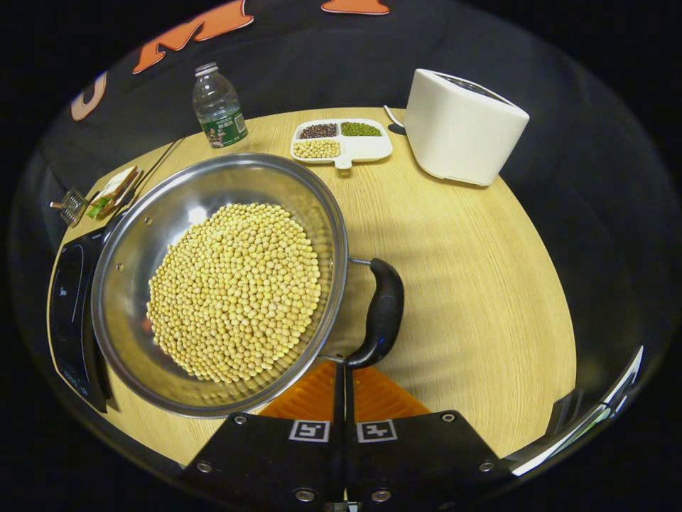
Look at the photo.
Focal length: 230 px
Measured point to point, the woodgrain bench seen at (475, 285) and the surface at (194, 251) are 30.1cm apart.
The z-distance from the camera to the woodgrain bench seen at (475, 285) is 19.7cm.
The 3D distance between the surface at (359, 219) and the surface at (416, 269) comes to 8.6cm.
The surface at (435, 249) has a depth from the camera of 22.0cm.
Of the two, the surface at (416, 269) and the surface at (359, 219), the farther is the surface at (359, 219).
The real-world distance between the surface at (435, 249) and the surface at (151, 249) is approximately 33.1cm.
Measured point to point, the surface at (465, 290) and the surface at (477, 367) are 8.5cm apart.
